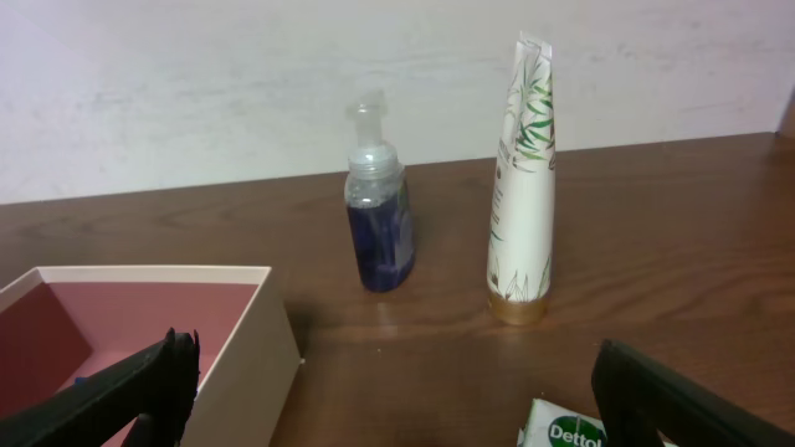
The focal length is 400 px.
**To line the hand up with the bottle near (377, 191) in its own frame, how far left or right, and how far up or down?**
1.5 cm left, 4.2 cm down

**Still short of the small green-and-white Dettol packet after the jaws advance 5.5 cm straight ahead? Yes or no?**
Yes

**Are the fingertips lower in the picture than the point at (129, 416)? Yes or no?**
No

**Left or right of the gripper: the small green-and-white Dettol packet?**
Right

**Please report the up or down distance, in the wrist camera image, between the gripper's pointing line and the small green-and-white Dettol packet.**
12.0 cm down

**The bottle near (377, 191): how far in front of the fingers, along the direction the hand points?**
23.5 cm

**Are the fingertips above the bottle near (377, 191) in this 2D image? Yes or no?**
No

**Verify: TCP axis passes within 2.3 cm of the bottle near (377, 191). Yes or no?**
No

